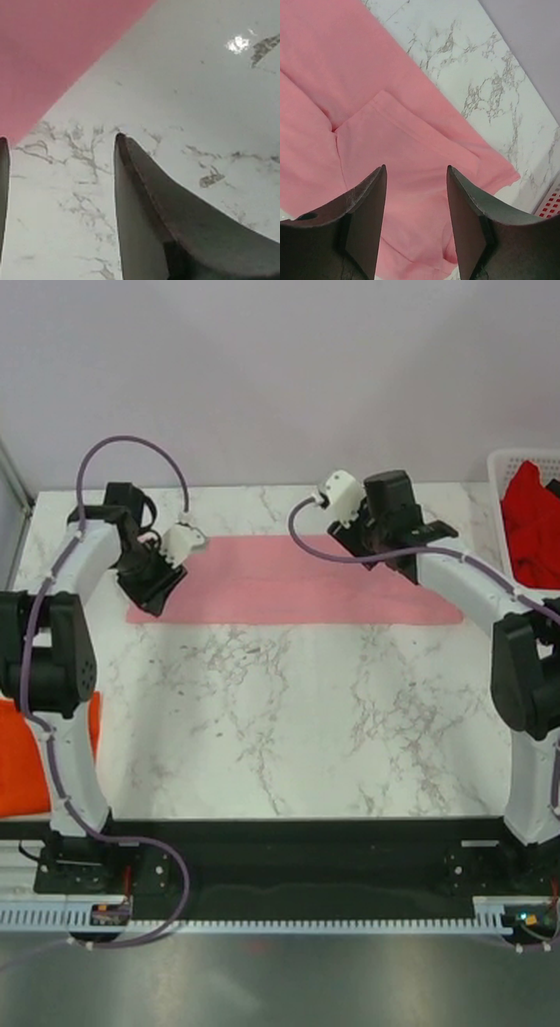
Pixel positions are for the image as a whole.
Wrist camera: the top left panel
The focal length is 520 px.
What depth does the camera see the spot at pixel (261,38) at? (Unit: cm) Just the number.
18.7
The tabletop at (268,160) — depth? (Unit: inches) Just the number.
8.8
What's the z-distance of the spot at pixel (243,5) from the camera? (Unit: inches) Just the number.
7.1
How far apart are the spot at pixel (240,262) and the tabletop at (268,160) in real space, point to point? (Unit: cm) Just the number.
15.7
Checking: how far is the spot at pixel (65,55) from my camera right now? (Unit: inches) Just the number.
7.2
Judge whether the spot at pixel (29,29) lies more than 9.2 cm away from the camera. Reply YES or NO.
YES
